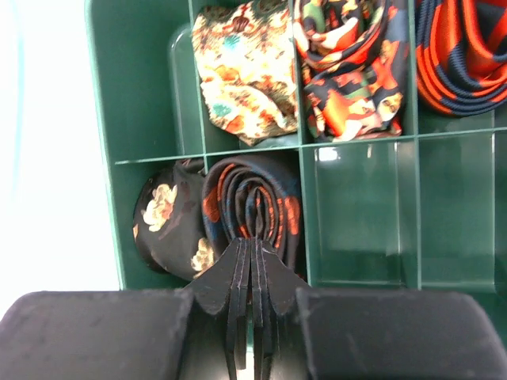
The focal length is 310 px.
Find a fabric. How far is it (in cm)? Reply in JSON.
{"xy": [351, 41], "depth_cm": 15.8}
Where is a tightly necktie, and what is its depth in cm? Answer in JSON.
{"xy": [250, 191], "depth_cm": 19.5}
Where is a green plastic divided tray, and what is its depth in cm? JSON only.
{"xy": [444, 213], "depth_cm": 21.2}
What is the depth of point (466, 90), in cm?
15.7
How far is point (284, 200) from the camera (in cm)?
17.0
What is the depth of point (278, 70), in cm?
17.2
